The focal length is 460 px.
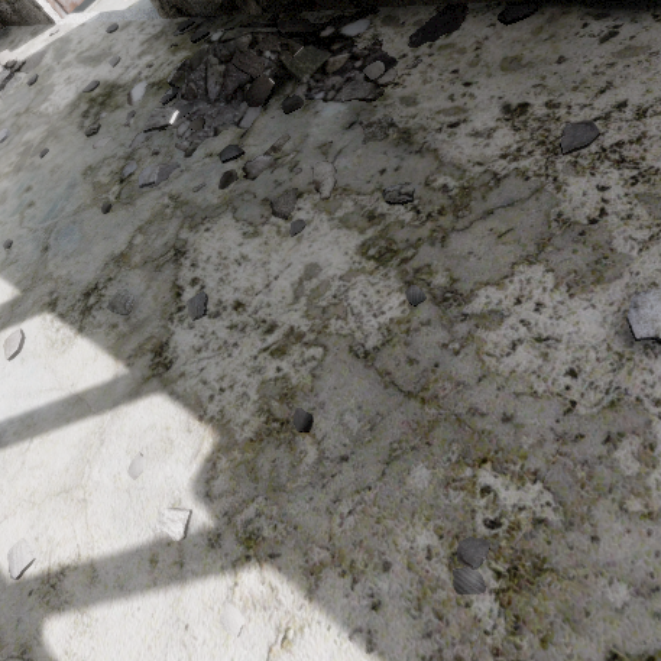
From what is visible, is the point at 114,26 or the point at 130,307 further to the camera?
the point at 114,26

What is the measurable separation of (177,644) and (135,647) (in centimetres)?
20

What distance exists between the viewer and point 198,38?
405 cm

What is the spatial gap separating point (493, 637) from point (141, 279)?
2.51 meters

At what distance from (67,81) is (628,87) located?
5.25m

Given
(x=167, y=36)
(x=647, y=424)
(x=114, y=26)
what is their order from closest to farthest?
(x=647, y=424), (x=167, y=36), (x=114, y=26)

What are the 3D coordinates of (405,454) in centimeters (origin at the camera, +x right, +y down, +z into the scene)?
(29, 47, 179)

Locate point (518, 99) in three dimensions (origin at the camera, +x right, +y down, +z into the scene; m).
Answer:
(0.98, -1.21, 2.35)

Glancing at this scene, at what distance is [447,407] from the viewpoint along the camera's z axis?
5.93ft

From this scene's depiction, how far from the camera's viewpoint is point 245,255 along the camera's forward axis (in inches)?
103

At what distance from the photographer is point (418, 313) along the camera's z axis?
6.66ft

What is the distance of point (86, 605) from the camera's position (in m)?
2.03

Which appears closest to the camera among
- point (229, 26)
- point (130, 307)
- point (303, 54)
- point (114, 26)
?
point (130, 307)

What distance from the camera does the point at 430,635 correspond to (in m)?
1.52

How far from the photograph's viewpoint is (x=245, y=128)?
10.3 ft

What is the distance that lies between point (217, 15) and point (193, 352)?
352cm

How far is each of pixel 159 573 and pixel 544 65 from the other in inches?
120

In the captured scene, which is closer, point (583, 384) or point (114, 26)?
point (583, 384)

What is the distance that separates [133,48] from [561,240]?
4.70m

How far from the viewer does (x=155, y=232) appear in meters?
3.02

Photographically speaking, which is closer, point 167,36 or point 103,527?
point 103,527

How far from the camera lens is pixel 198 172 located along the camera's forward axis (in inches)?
124

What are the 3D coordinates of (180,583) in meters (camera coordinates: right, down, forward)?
(-0.60, 1.01, 1.91)
